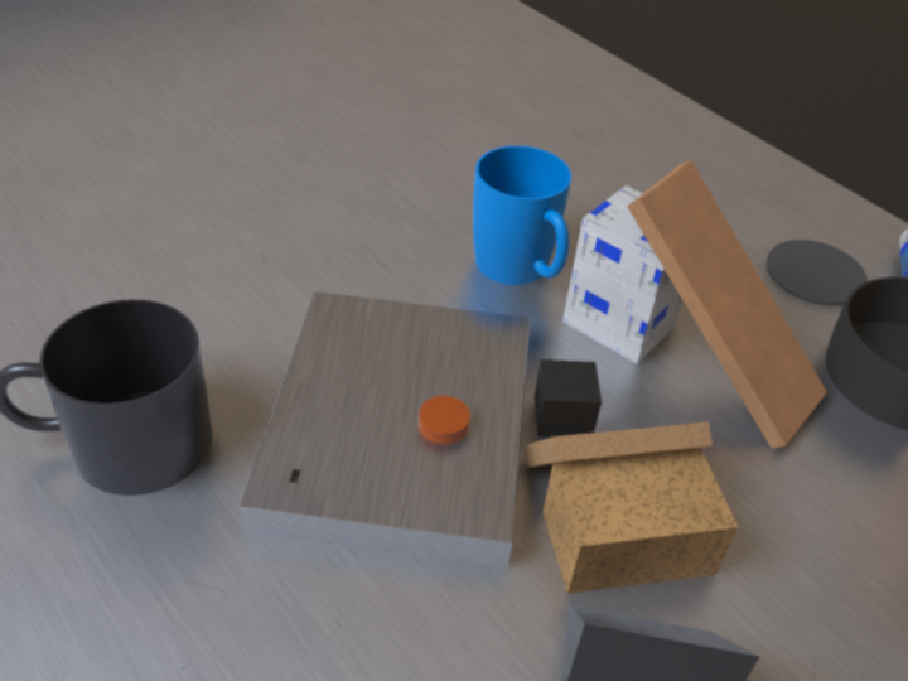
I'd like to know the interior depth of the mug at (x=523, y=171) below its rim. 9.1cm
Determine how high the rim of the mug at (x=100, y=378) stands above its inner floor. 8.7cm
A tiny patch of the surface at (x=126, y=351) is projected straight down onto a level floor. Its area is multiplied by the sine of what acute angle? 1°
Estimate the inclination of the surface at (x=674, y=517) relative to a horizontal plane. 0°
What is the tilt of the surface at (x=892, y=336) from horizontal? 0°
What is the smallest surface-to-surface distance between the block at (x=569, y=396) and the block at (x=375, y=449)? 0.9cm
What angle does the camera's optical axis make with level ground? 43°
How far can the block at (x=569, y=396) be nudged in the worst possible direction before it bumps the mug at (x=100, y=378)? 23.1cm
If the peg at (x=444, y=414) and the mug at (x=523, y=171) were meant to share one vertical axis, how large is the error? 22.5cm
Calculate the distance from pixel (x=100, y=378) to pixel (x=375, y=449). 20.2cm
